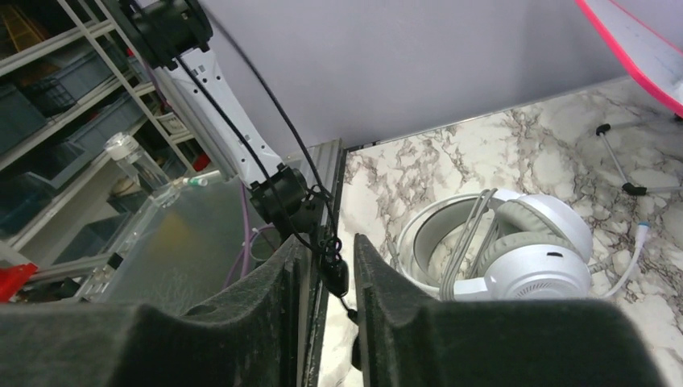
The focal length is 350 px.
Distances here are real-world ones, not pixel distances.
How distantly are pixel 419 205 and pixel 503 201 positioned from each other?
0.537 feet

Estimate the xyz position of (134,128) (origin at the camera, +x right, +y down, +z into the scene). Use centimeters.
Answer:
(-143.0, -45.8, 236.8)

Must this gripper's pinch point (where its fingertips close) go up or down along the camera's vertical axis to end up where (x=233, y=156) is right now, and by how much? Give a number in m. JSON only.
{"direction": "up", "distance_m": 0.074}

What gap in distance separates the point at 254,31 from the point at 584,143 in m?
0.62

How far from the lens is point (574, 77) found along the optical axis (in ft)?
2.26

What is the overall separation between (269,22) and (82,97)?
2.04 metres

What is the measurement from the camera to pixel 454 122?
721 mm

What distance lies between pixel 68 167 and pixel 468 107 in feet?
6.90

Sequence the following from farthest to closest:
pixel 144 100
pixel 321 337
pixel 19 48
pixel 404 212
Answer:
pixel 144 100 → pixel 19 48 → pixel 404 212 → pixel 321 337

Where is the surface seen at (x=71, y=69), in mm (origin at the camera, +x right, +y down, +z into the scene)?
(-1614, -746, 2048)

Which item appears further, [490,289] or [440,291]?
[440,291]

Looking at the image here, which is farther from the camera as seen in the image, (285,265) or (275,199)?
(275,199)

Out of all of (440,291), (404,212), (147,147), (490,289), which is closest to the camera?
(490,289)

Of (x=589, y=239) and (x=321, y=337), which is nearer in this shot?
(x=589, y=239)

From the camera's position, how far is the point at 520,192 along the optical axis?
521mm

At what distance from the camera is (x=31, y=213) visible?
5.649ft

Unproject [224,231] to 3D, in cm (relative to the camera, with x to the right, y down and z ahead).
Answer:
(-24.8, 7.5, 72.6)

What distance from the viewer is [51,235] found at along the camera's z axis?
2176 mm

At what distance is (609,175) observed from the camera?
486 millimetres

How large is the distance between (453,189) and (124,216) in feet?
8.23

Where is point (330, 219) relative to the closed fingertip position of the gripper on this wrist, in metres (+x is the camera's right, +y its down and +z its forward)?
(-0.018, 0.024, 0.481)

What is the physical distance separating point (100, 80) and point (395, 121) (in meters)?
2.26

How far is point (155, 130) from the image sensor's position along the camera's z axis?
256.9cm

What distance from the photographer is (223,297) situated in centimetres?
8.1

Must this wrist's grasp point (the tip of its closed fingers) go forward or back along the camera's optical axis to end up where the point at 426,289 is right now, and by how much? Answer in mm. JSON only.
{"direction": "forward", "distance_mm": 256}

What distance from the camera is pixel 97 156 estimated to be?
2083 mm

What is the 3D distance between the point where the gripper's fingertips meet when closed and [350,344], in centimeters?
33.8
